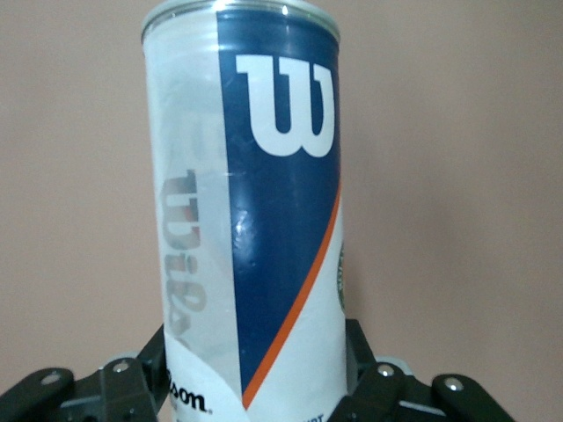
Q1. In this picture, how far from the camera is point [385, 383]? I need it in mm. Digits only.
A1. 104

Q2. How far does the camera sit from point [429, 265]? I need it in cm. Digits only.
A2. 32.5

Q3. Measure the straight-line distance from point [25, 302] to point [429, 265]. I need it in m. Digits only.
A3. 0.391

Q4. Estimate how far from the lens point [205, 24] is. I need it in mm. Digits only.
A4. 100

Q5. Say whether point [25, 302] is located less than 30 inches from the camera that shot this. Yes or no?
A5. yes

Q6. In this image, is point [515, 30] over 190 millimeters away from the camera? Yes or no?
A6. yes

